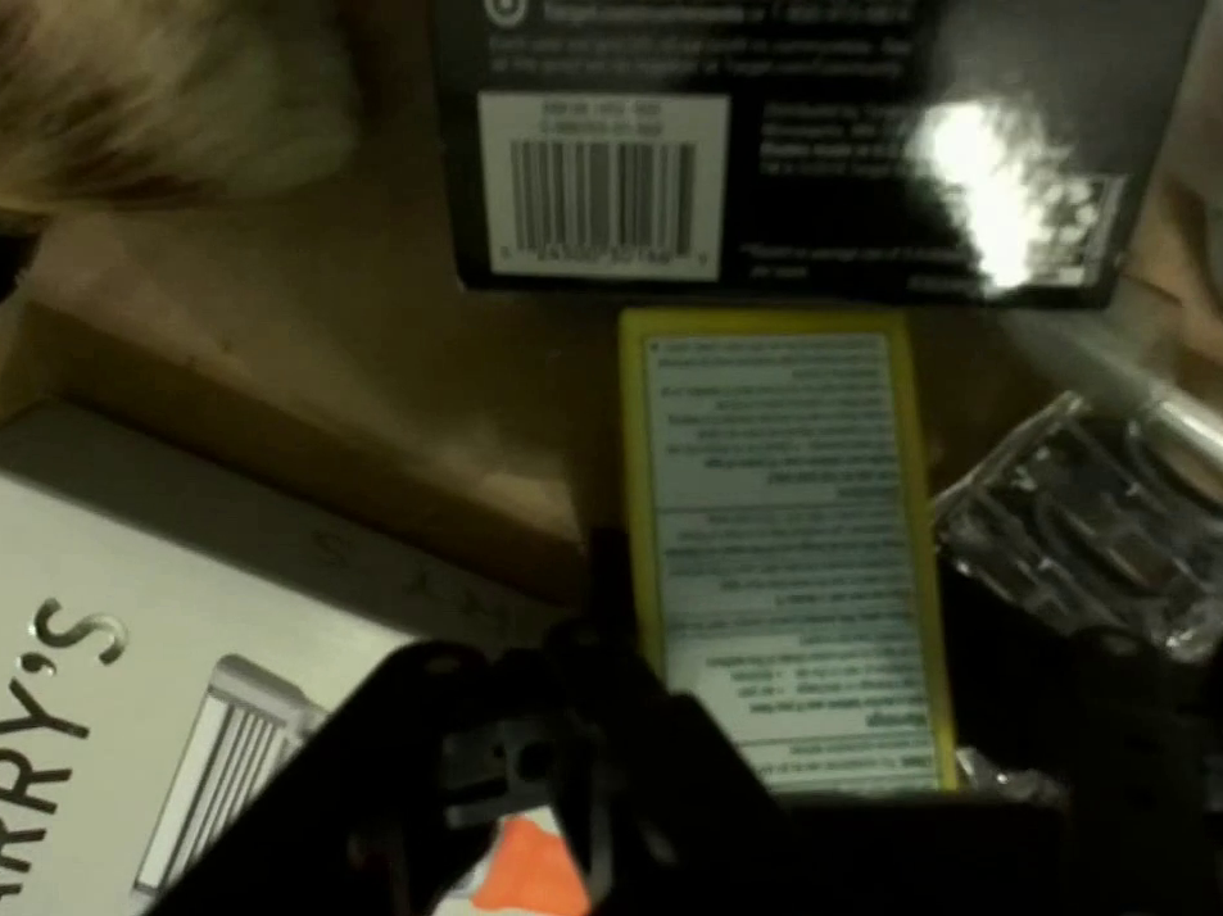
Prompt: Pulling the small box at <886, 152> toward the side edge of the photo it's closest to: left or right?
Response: right

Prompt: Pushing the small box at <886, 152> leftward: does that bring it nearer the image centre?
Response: yes

